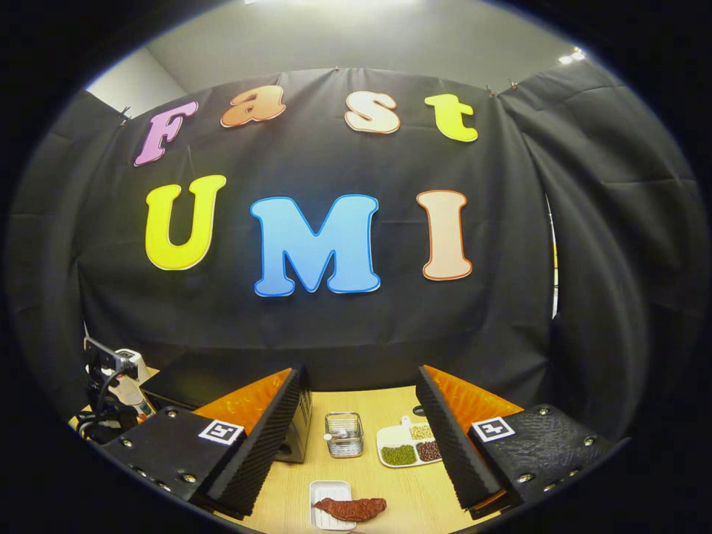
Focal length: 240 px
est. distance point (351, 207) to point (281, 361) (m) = 0.526
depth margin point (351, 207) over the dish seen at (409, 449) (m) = 0.265
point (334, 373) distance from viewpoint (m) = 0.616
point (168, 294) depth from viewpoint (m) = 0.563
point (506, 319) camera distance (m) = 0.621
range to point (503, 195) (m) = 0.622
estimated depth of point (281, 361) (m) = 0.603
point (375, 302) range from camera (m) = 0.622
